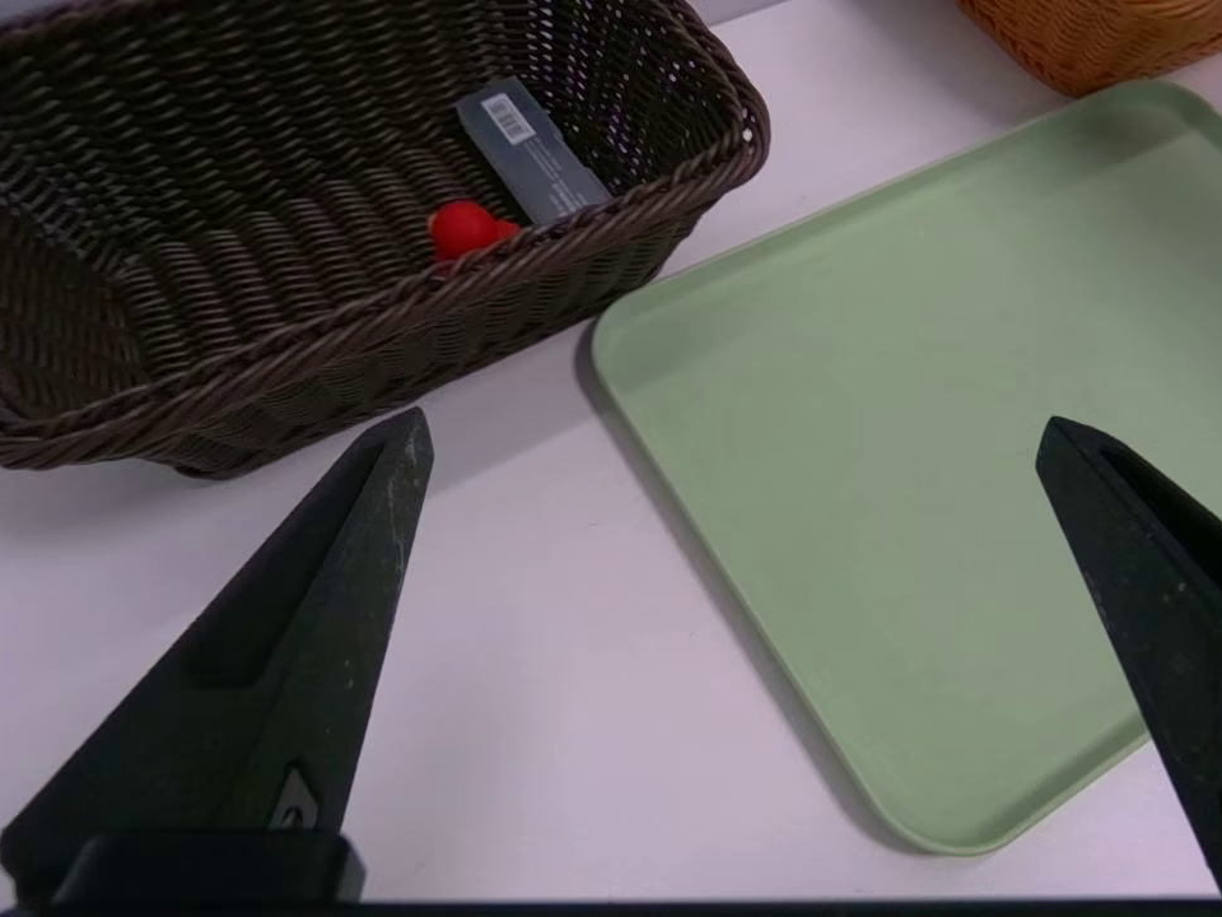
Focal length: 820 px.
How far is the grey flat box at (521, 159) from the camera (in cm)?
41.0
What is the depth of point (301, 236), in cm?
38.9
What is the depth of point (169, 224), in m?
0.382
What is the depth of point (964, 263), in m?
0.411
